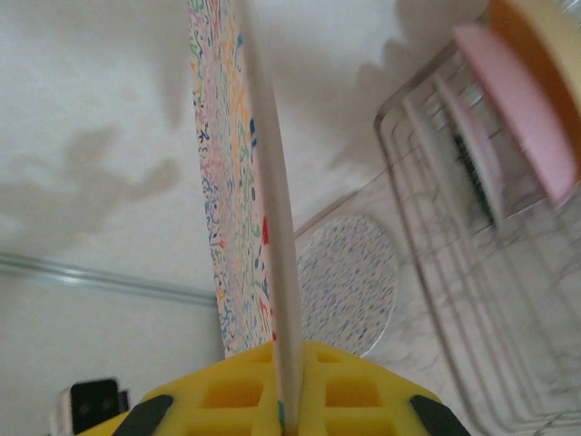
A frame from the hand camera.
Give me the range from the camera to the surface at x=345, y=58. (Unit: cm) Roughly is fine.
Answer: 43
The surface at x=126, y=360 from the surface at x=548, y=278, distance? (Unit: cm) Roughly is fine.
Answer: 83
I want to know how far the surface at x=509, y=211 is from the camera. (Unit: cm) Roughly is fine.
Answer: 42
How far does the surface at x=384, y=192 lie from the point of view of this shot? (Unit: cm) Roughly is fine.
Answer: 60
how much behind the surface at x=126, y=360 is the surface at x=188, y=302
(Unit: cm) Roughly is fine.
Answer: 16
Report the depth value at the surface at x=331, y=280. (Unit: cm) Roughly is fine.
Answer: 63
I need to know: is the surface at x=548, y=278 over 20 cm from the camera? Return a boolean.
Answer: True
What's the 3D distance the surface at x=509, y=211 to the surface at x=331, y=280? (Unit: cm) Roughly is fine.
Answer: 30
